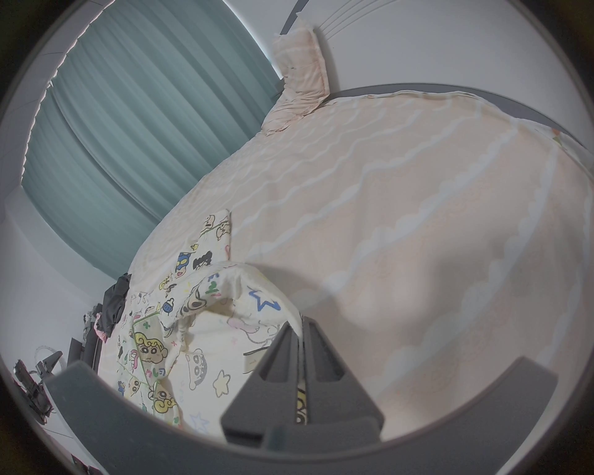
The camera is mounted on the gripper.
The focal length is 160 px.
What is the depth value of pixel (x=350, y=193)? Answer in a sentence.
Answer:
In this image, the depth of pixel (x=350, y=193) is roughly 160 millimeters.
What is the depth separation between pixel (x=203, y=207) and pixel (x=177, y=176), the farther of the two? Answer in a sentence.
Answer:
Seen from the camera, pixel (x=177, y=176) lies further off than pixel (x=203, y=207) by about 747 millimeters.
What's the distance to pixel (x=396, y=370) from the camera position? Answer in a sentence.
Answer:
The camera sees pixel (x=396, y=370) at a depth of 61 millimeters.
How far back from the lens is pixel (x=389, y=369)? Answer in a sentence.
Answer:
Measured from the camera, pixel (x=389, y=369) is 63 millimeters away.
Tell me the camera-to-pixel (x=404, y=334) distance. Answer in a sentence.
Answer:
In this image, the depth of pixel (x=404, y=334) is roughly 71 millimeters.
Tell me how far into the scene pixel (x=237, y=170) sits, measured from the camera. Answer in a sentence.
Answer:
In this image, the depth of pixel (x=237, y=170) is roughly 482 millimeters.
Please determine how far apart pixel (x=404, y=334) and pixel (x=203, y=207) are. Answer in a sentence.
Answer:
The estimated distance from pixel (x=203, y=207) to pixel (x=404, y=334) is 521 millimeters.
